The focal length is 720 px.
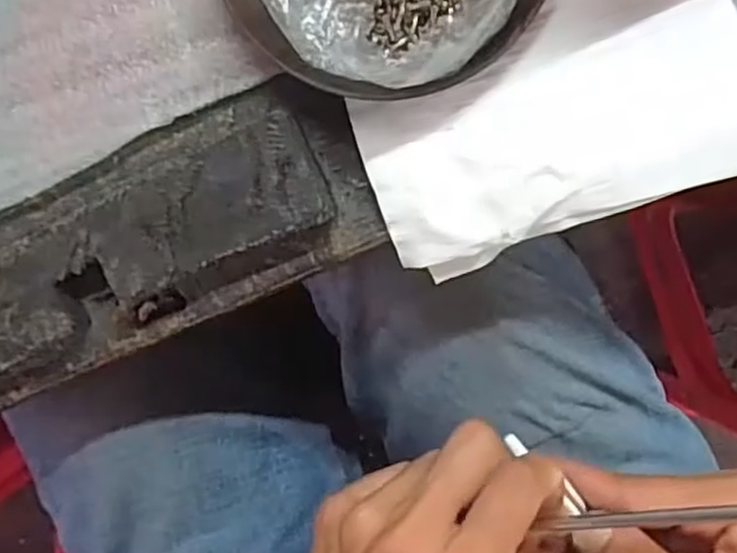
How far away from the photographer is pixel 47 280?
257mm

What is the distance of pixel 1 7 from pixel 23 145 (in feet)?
0.17

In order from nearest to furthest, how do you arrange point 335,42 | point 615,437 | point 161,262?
point 335,42 < point 161,262 < point 615,437

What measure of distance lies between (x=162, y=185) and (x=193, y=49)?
52mm

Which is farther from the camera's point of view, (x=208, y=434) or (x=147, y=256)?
(x=208, y=434)

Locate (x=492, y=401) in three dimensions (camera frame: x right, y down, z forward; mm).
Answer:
(56, 55, 322)

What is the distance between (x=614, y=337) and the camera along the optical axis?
1.145 feet

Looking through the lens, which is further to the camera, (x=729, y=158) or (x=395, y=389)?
(x=395, y=389)

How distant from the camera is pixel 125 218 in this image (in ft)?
0.83

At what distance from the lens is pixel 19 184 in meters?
0.27

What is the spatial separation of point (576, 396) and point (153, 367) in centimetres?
20.3

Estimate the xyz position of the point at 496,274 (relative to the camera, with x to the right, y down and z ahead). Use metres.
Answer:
(0.056, -0.001, 0.309)

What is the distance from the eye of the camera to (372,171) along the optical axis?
25.6cm

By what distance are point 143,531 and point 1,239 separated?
0.15 m

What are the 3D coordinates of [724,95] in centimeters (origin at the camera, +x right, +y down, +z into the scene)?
(12.0, -6.1, 23.6)

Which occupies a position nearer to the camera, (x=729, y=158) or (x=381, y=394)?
(x=729, y=158)

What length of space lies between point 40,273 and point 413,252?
0.433ft

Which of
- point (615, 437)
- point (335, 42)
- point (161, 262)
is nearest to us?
point (335, 42)

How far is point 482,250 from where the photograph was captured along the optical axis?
260mm

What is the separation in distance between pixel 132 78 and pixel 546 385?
21.5 cm

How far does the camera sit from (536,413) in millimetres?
325

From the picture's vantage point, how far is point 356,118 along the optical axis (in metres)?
0.25

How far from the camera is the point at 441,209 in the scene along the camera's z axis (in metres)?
0.26
